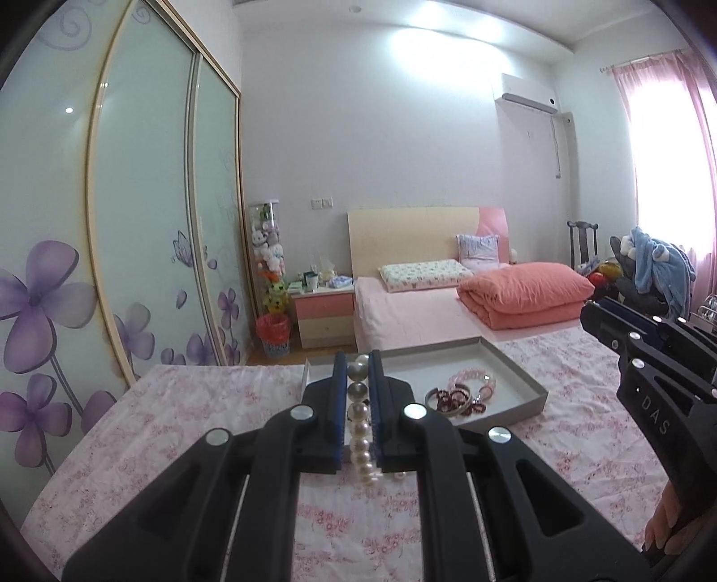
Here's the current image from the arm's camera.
<question>Point (257, 350) is how far from the camera?
a: 4.03 m
b: 0.55 m
c: 1.07 m
d: 2.08 m</question>
<answer>d</answer>
<question>How far is point (375, 120) from where the picture was taken?
a: 2.04 m
b: 4.35 m</question>
<answer>a</answer>
<question>Is point (219, 483) more in the foreground than point (383, 141)?
a: No
b: Yes</question>
<answer>b</answer>
<question>How far away does point (432, 143) sit from the point where this was shot?
a: 2.13 m
b: 3.26 m</question>
<answer>a</answer>
<question>How far is point (490, 156) from me, looking through this camera?
a: 2.19 m
b: 3.13 m
c: 4.49 m</question>
<answer>a</answer>
